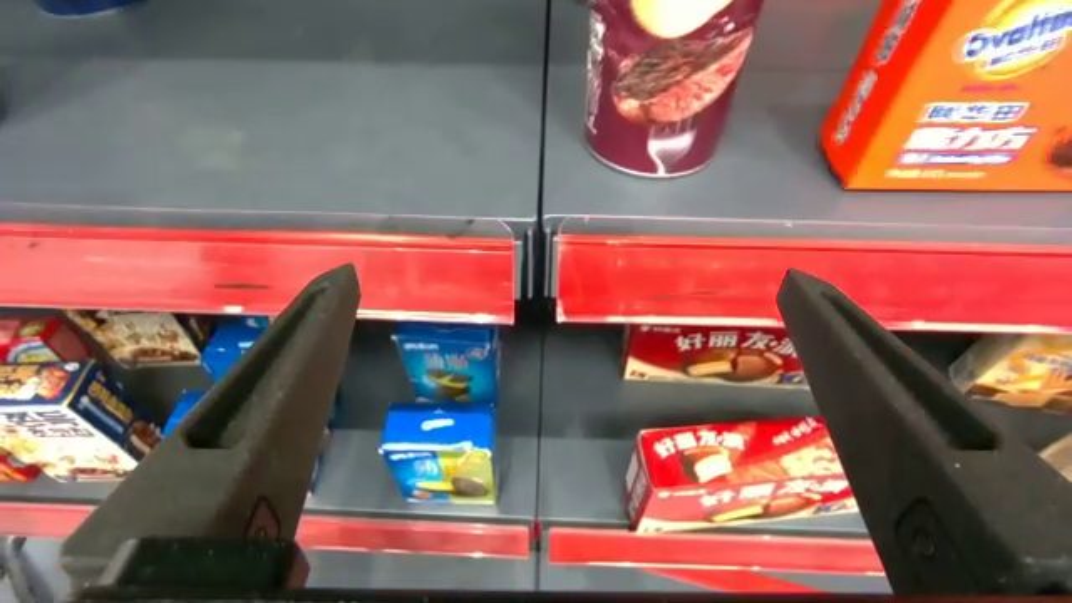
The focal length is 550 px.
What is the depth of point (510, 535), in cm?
55.8
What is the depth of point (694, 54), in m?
0.214
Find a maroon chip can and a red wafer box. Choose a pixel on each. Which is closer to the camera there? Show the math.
Maroon chip can: at (667, 44), depth ≈ 21.3 cm
Red wafer box: at (724, 474), depth ≈ 47.4 cm
Comparison: 21.3 < 47.4
Closer to the camera: maroon chip can
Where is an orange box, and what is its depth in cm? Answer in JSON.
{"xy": [950, 111], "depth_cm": 21.8}
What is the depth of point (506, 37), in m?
0.345
